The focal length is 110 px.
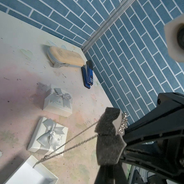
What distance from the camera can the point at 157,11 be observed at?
540mm

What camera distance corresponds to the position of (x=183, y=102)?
87mm

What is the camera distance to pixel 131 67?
2.094 ft

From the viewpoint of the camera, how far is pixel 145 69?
594 millimetres

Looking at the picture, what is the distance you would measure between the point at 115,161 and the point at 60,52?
43.6 cm

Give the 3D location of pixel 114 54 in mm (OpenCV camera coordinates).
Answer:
(148, -225, 692)

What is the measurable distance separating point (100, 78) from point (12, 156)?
61.2cm

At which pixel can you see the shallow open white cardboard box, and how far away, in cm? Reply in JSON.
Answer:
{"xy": [27, 176], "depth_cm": 21.8}

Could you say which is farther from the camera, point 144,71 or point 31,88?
point 144,71

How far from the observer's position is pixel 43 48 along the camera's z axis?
45.8cm

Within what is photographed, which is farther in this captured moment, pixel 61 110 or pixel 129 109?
pixel 129 109

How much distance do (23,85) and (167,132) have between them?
1.122 feet

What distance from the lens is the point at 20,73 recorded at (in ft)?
1.085

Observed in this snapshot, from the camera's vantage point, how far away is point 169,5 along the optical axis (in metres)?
0.510

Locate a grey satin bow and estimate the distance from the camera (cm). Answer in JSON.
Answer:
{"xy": [51, 137], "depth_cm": 26.6}

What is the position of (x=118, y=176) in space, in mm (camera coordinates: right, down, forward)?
(17, 53, 66)

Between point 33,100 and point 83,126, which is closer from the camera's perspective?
point 33,100

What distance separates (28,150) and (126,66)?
0.601 m

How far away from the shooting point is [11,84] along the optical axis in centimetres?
29.8
